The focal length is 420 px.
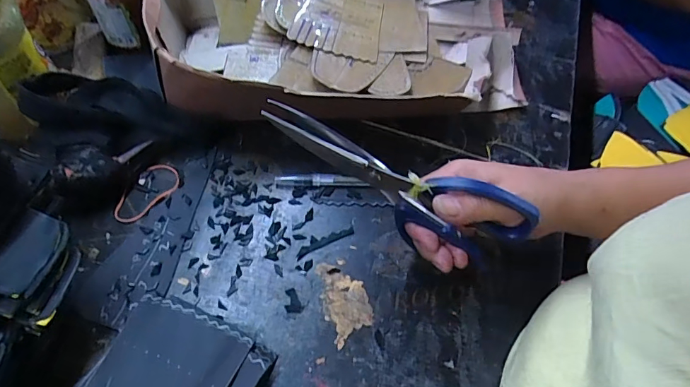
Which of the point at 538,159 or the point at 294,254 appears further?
the point at 538,159

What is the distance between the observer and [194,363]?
0.938ft

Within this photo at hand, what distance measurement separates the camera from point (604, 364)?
0.696 feet

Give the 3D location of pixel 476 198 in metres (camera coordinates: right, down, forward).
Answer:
(0.083, 0.003, 0.268)

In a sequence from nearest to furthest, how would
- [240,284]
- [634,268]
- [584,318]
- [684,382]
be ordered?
1. [684,382]
2. [634,268]
3. [584,318]
4. [240,284]

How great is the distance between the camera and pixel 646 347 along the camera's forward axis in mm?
188

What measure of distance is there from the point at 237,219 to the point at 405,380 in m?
0.19

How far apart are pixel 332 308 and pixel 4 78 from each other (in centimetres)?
32.2

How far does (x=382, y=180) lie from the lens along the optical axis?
28.3cm

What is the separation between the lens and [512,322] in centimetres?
32.4

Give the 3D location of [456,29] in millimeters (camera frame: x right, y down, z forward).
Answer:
(120, -178, 459)

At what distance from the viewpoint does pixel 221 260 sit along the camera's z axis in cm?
34.4

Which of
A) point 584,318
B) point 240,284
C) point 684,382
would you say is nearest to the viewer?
point 684,382

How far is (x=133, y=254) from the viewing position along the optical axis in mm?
341

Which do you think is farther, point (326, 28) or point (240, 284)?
point (326, 28)

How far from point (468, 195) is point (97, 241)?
29.4 cm

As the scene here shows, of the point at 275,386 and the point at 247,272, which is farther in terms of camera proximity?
the point at 247,272

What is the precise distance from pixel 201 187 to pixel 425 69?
0.25 metres

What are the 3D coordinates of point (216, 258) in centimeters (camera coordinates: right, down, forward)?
(-10.4, 5.3, 34.4)

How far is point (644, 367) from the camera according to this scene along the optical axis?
18.5 centimetres

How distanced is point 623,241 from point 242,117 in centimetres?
32.0

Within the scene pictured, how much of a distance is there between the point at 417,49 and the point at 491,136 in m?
0.12

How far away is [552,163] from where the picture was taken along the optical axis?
407mm
